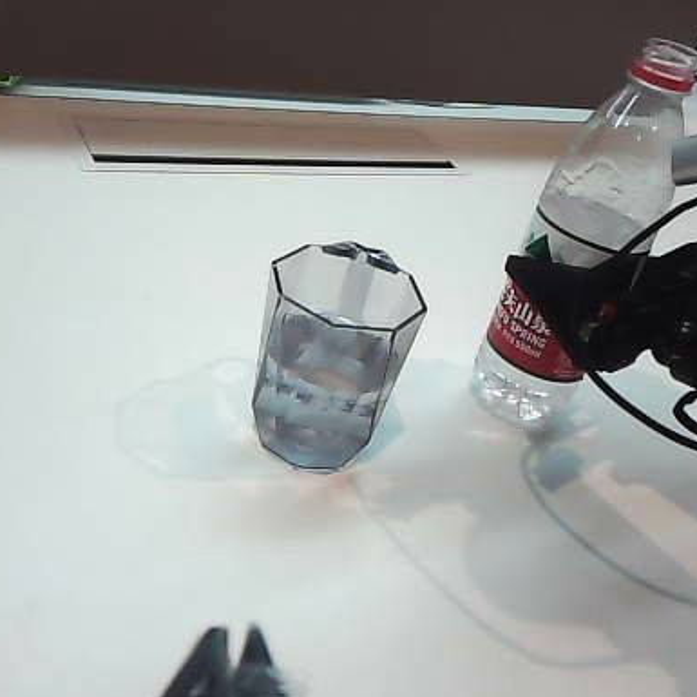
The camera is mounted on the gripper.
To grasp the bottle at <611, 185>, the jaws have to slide right.
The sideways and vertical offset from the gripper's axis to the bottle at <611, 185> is 16 cm right and 6 cm down.
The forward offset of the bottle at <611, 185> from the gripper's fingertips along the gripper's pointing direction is 36 cm.
